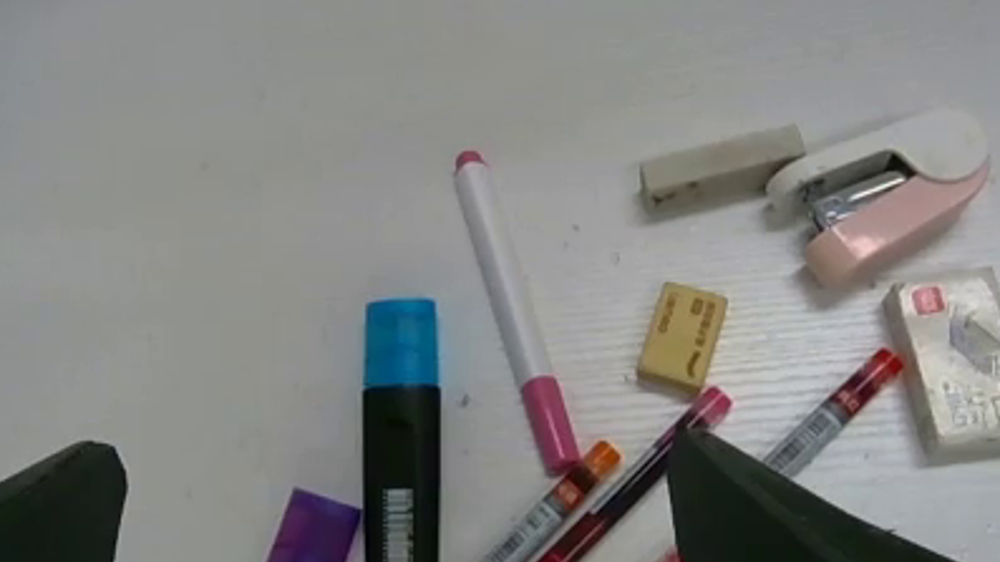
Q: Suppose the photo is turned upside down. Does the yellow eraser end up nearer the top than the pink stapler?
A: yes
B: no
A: A
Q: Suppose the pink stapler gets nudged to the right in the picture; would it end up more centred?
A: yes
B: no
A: B
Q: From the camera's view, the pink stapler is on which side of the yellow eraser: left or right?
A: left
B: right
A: B
